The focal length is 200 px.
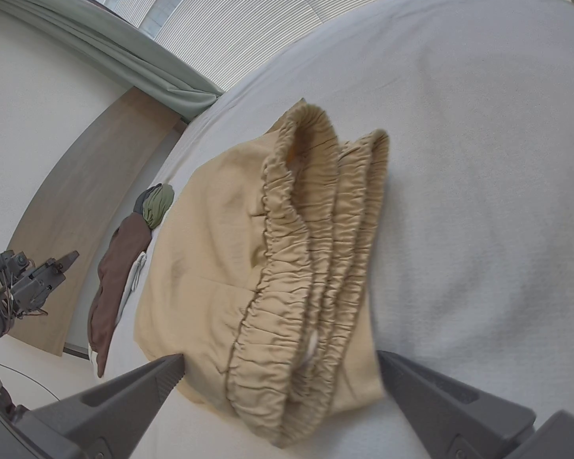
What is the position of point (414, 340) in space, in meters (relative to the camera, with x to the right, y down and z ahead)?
(0.049, 0.041, 0.064)

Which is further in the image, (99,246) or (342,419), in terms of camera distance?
(99,246)

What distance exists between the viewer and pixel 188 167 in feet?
1.575

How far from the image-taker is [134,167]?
0.922 m

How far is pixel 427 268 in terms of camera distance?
0.075m

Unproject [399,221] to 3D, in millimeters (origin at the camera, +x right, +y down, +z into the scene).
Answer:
(54, -5, 93)

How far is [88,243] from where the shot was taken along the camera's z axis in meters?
0.671

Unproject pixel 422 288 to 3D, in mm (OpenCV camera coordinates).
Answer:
(55, 22, 72)

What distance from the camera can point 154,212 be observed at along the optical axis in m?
0.429

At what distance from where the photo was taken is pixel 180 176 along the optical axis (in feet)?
1.652

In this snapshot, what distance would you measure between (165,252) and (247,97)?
505 mm

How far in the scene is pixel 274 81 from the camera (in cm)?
42.8

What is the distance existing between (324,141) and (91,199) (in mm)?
1119

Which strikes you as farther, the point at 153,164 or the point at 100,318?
the point at 153,164

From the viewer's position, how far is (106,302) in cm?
35.4

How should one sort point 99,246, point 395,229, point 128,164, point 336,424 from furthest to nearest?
1. point 128,164
2. point 99,246
3. point 395,229
4. point 336,424

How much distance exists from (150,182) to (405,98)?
3.939 feet

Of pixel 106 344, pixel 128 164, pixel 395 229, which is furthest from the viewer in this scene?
pixel 128 164

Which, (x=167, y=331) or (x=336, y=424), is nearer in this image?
(x=336, y=424)

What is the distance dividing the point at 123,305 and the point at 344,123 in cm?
50.3

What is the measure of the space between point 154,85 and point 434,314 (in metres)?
1.482

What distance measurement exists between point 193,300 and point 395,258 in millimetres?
110

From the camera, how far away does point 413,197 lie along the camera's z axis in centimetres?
9.4
